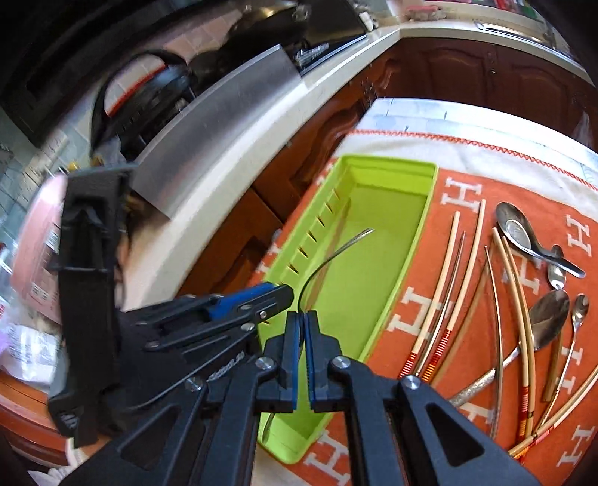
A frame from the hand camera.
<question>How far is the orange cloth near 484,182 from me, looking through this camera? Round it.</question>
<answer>approx. 0.19 m</answer>
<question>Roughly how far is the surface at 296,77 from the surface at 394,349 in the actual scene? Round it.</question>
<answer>approx. 0.45 m</answer>
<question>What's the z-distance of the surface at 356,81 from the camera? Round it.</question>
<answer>approx. 0.39 m</answer>
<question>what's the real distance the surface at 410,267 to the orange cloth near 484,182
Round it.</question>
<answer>approx. 0.15 m</answer>
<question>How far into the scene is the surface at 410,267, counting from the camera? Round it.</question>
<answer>approx. 0.20 m</answer>
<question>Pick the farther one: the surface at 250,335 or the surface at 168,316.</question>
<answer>the surface at 168,316</answer>
